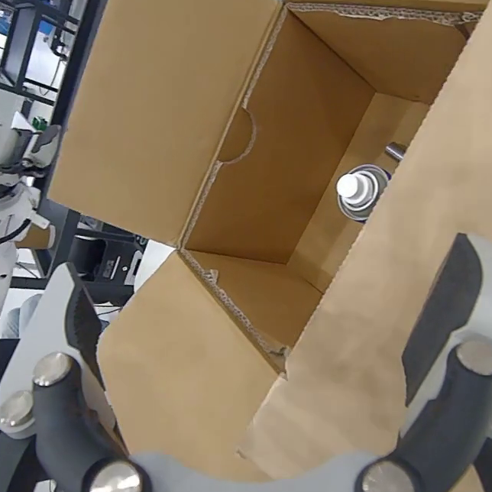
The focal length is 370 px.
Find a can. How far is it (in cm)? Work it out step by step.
Location: (360, 188)
Endpoints: (343, 214), (373, 165)
Size in the image = √((373 − 343)² + (214 − 165)²) = 57 px
Actual size ≈ 4.2 cm
Distance = focal length × actual size / size in the image = 370 × 4.2 / 57 = 27.3 cm
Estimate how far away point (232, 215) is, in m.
0.359
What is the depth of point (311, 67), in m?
0.331
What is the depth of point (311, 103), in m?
0.350
